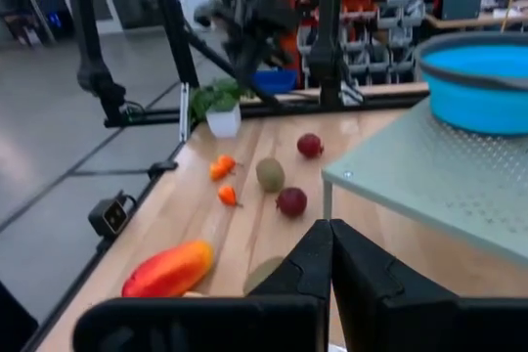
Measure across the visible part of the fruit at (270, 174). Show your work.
Physical span ≈ 4.7 cm
Edges: (258, 181), (282, 169)
Span in the image = √((282 - 258)² + (181 - 169)²) = 27 px
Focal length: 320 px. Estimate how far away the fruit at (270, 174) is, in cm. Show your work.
Depth = focal length × physical span / span in the image = 320 × 4.7 / 27 = 55.7 cm
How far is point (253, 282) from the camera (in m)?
0.36
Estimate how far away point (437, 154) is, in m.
0.35
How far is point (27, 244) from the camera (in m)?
1.75
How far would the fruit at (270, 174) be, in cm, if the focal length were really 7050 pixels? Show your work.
Depth = focal length × physical span / span in the image = 7050 × 4.7 / 27 = 1227.2 cm
